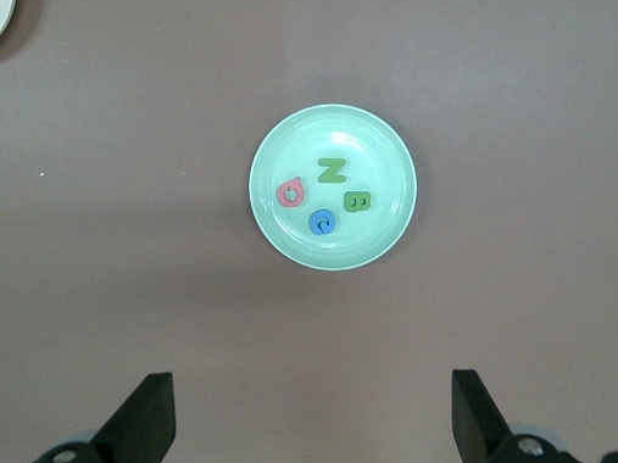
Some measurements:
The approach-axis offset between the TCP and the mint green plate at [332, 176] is 42.2cm.
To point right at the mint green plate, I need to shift 0.0cm to the right and 5.0cm up.
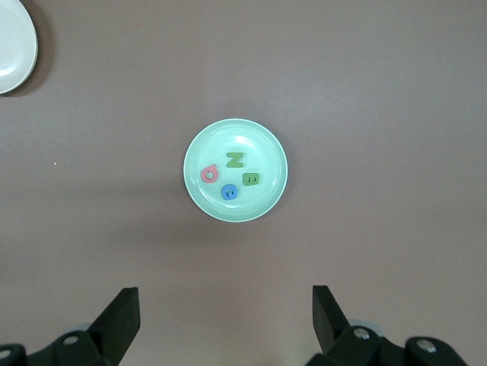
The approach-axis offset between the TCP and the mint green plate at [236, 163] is 42.4cm.
